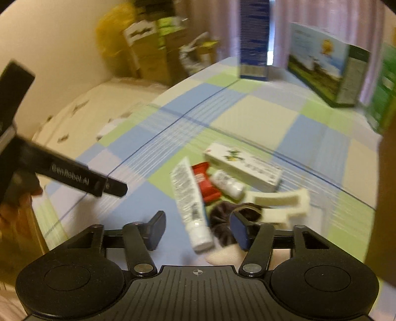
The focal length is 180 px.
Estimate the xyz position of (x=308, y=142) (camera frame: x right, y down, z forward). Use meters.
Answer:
(0.226, -0.059, 0.328)

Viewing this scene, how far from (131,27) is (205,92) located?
1152mm

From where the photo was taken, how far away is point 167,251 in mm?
223

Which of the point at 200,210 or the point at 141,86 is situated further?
the point at 141,86

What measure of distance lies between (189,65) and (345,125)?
99.1 centimetres

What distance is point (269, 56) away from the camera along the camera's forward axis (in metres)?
0.438

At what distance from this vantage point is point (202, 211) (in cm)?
22.8

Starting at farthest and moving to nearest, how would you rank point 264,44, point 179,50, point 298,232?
point 179,50, point 264,44, point 298,232

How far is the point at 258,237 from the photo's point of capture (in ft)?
0.265

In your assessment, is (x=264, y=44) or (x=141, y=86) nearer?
(x=264, y=44)

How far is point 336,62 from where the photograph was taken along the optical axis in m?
0.315

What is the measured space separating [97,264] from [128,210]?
0.226 metres

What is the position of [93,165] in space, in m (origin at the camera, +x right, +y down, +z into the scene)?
(-0.213, -0.013, 0.335)

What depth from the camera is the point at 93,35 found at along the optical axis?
1048 mm

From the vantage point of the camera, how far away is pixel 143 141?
0.367 m

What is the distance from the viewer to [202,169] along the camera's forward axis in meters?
0.273

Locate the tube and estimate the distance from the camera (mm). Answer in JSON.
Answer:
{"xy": [190, 202], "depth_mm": 241}

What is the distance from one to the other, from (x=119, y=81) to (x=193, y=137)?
1356mm
